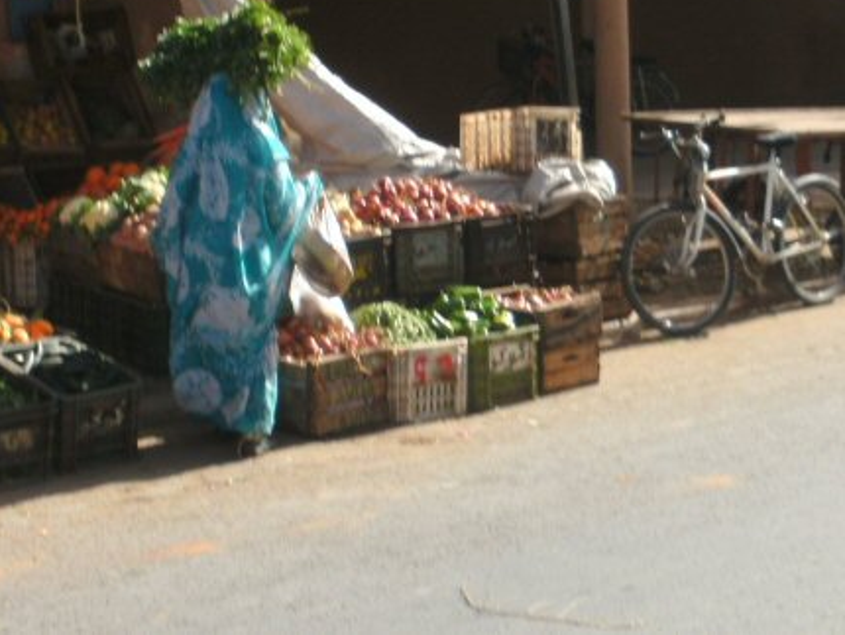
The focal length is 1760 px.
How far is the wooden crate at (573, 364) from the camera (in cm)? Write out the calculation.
Edge pixels: (538, 367), (600, 367)
Real span ≈ 30.9 cm
Span in pixels = 600 − 538 = 62 px
Distance = focal length × real span / span in pixels = 1760 × 30.9 / 62 = 877.2 cm
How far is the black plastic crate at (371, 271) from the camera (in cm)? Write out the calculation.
Edge pixels: (368, 235), (368, 302)
Real span ≈ 34.3 cm
Span in pixels = 302 − 235 = 67 px
Distance = focal length × real span / span in pixels = 1760 × 34.3 / 67 = 901.0 cm
